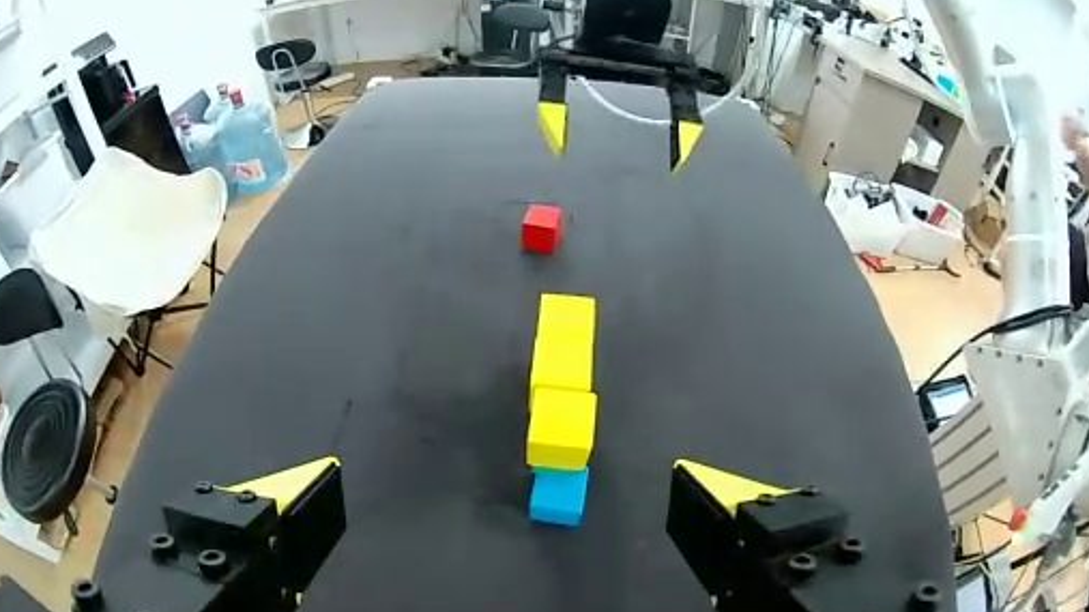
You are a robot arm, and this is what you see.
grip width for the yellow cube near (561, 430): 31 millimeters
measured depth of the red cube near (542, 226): 395 millimeters
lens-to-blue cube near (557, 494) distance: 238 millimeters
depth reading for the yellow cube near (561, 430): 205 millimeters
